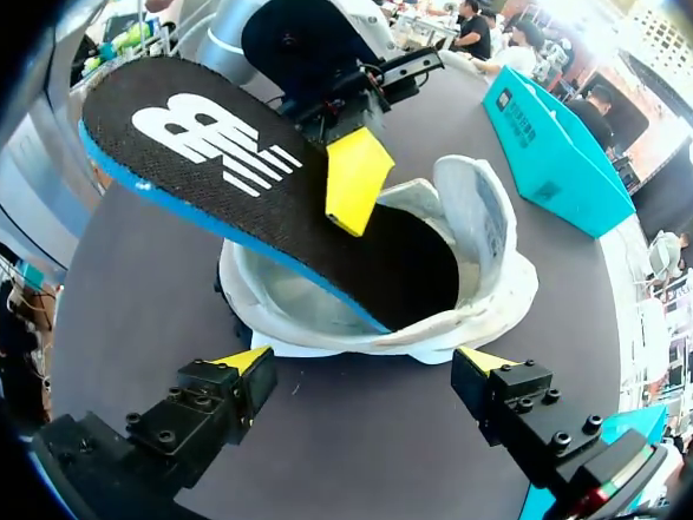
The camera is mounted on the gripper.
Is the spot at <275, 237> nearer to the point the photo was taken from than the spot at <410, 436>? Answer yes or no.
Yes.

I want to know how far the spot at <517, 224> is from the spot at <401, 78>. Roughly is fine.
It's about 30 centimeters.

What's the depth to the spot at <276, 173>? Roughly is fine.
About 8 centimeters.

How far does the spot at <410, 436> sit from the spot at <176, 308>? Roughly is fine.
roughly 24 centimeters

whats closer to the camera the spot at <517, 224> or the spot at <401, 78>
That would be the spot at <401, 78>.

dist the spot at <275, 237> to the spot at <497, 375>? Roughly is fine.
Just about 8 centimeters.

